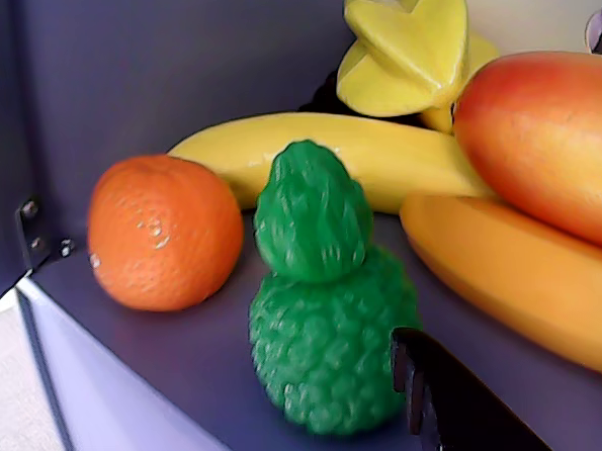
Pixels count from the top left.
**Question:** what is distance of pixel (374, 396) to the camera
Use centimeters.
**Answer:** 14.5 cm

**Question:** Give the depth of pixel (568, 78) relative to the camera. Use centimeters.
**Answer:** 16.8 cm

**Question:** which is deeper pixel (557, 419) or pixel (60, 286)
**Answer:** pixel (60, 286)

